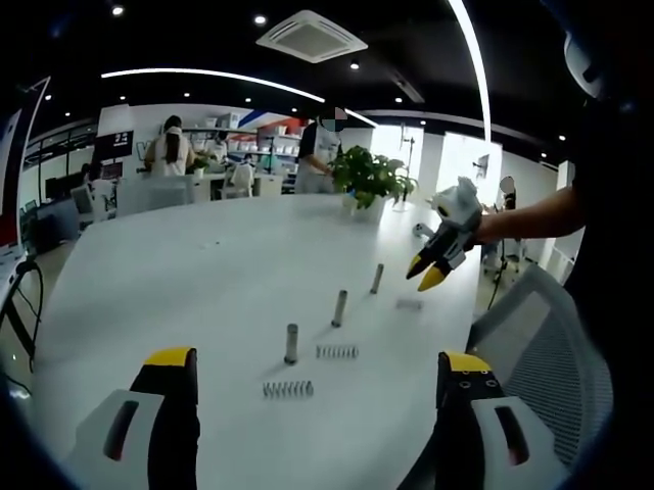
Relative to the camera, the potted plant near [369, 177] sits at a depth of 84 centimetres.
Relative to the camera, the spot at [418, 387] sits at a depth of 21 centimetres.
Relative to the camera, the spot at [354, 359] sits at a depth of 25 centimetres.
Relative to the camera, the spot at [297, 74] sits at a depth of 340 centimetres.
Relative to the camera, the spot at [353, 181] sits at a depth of 88 centimetres.
